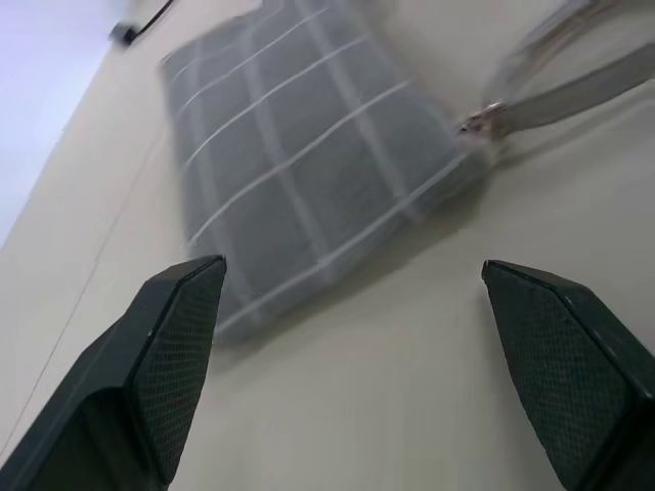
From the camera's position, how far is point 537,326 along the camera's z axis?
0.08m

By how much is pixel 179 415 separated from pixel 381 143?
3.70 inches

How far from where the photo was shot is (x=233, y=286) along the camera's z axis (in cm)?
13.4

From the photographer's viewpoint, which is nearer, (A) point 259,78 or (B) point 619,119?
(B) point 619,119

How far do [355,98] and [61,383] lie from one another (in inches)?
4.66

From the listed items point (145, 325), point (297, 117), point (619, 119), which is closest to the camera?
point (145, 325)

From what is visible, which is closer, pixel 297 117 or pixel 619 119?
pixel 619 119

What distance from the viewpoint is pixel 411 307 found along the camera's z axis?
0.390 feet

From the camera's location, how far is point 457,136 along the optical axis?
11.5 cm

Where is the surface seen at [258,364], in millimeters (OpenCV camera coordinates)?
(-24, 43, 144)

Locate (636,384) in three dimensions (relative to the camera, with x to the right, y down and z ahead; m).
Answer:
(0.043, 0.019, 0.055)

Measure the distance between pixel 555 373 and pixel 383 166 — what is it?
7.4cm

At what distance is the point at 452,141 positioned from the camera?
11.5 cm

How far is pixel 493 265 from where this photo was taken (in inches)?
3.78

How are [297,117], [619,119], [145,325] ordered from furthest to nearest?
[297,117], [619,119], [145,325]

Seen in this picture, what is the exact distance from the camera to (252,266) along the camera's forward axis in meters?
0.14

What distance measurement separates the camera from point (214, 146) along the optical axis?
173mm

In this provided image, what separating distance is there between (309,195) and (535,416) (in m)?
0.09

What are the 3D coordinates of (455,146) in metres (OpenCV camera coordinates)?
(0.036, -0.028, 0.113)

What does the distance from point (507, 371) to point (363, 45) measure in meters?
0.12

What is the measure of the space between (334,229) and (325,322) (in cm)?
3.3

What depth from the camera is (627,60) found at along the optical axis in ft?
0.33

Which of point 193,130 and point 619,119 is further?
point 193,130
